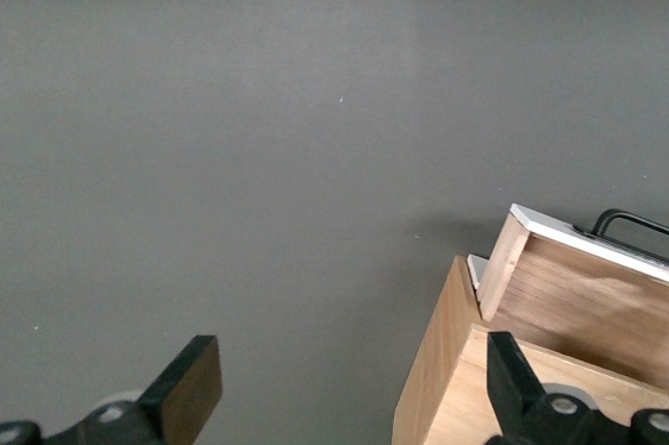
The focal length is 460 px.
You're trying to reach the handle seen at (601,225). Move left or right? right
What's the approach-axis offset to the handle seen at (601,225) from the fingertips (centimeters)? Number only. 27.3
